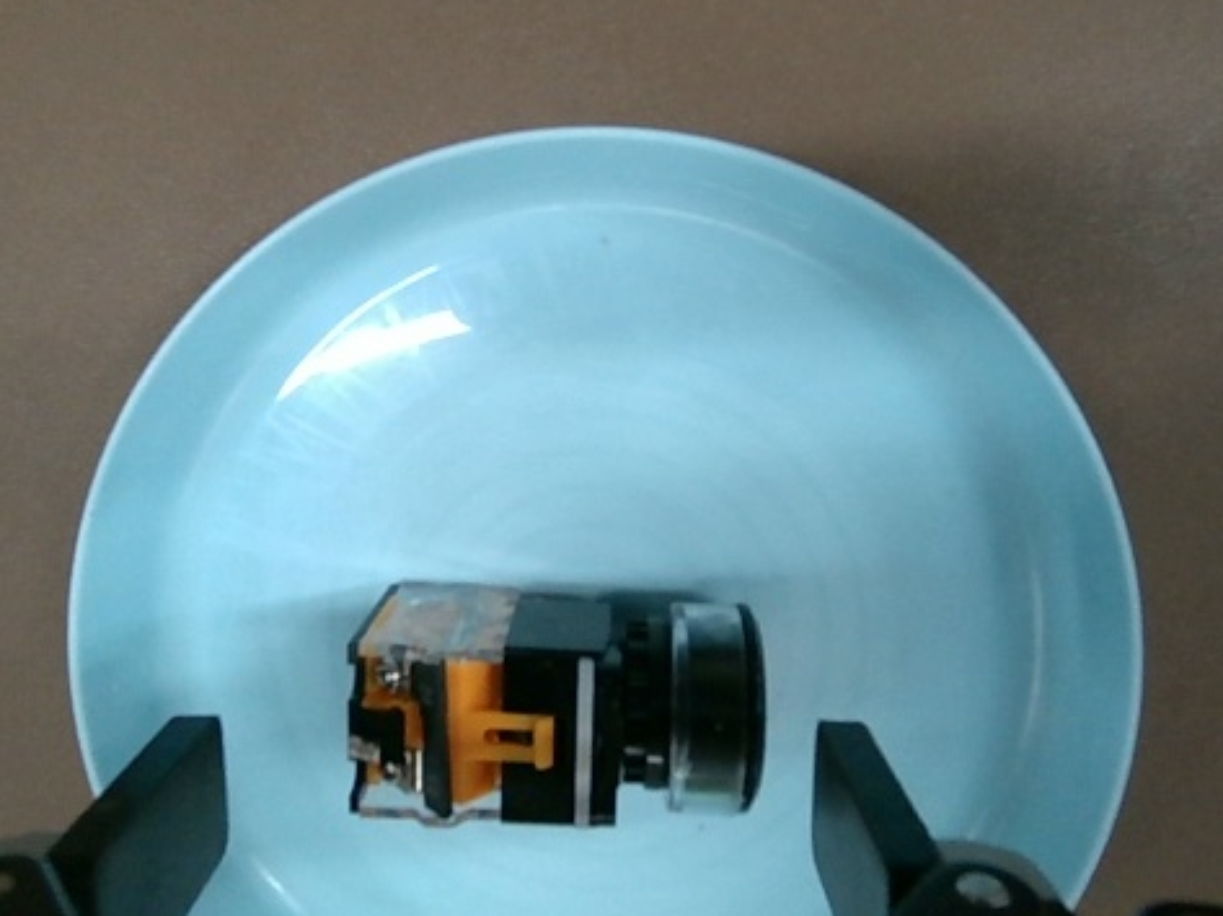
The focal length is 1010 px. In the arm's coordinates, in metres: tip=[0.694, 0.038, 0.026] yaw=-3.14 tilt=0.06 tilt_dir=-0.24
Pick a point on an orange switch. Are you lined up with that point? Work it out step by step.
Orange switch: at (549, 702)
Going straight down, the gripper lands at: (519, 775)
Offset right in the picture ≈ 0.006 m
Offset up in the picture ≈ 0.014 m
Picture right, in the arm's axes = (cos(yaw), sin(yaw)) = (cos(-3.14), sin(-3.14)) = (-1.000, -0.002)
Picture up, in the arm's axes = (-sin(yaw), cos(yaw)) = (0.002, -1.000)
Move = offset right × picture right + offset up × picture up = 0.006 × (-1.000, -0.002) + 0.014 × (0.002, -1.000) = (-0.006, -0.014) m
New position = tip + move = (0.694, 0.038) + (-0.006, -0.014) = (0.688, 0.024) m
Distance to move = √((-0.006)² + (-0.014)²) = 0.015 m
Lined up (within 0.02 m)? 0.015 < 0.02, so yes
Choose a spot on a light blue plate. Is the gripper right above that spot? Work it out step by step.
Light blue plate: at (601, 257)
Going straight down, the gripper lands at: (519, 775)
Offset right in the picture ≈ 0.014 m
Offset up in the picture ≈ 0.085 m
Picture right, in the arm's axes = (cos(yaw), sin(yaw)) = (cos(-3.14), sin(-3.14)) = (-1.000, -0.002)
Picture up, in the arm's axes = (-sin(yaw), cos(yaw)) = (0.002, -1.000)
Move = offset right × picture right + offset up × picture up = 0.014 × (-1.000, -0.002) + 0.085 × (0.002, -1.000) = (-0.014, -0.085) m
New position = tip + move = (0.694, 0.038) + (-0.014, -0.085) = (0.680, -0.047) m
Distance to move = √((-0.014)² + (-0.085)²) = 0.086 m
Lined up (within 0.02 m)? 0.086 ≥ 0.02, so no
